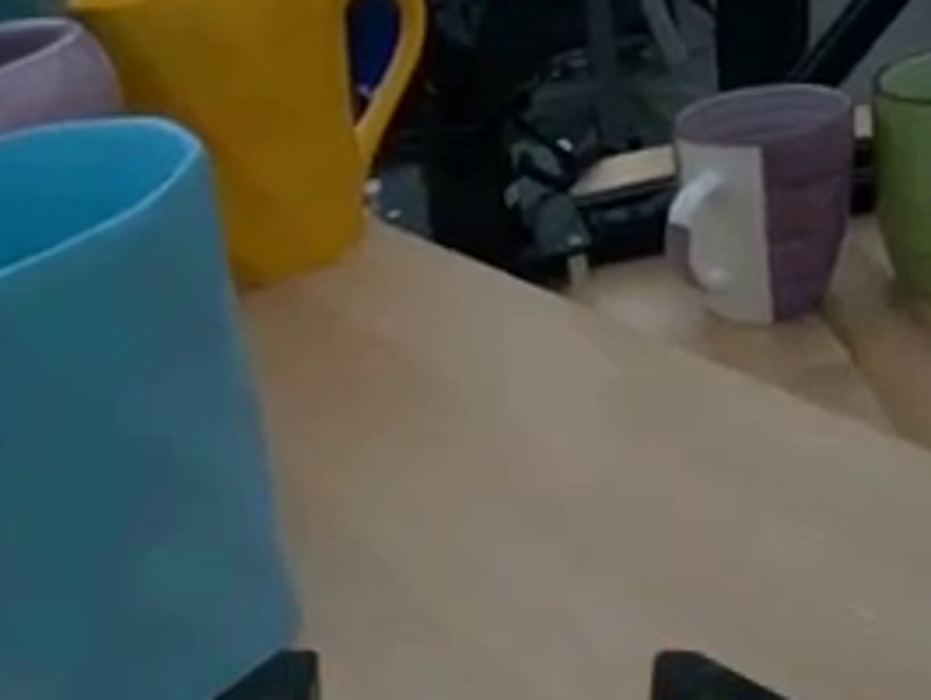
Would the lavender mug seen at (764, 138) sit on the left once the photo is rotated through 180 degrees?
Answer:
Yes.
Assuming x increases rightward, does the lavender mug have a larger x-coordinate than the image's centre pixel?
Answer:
Yes.
